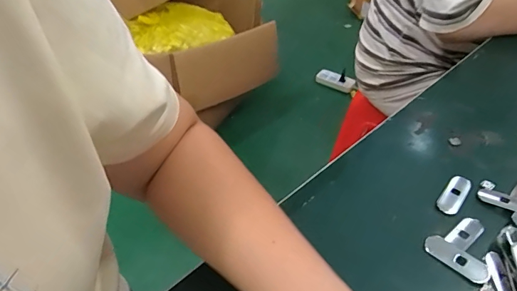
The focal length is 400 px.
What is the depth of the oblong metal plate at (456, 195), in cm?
38.3
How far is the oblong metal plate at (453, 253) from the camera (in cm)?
32.7
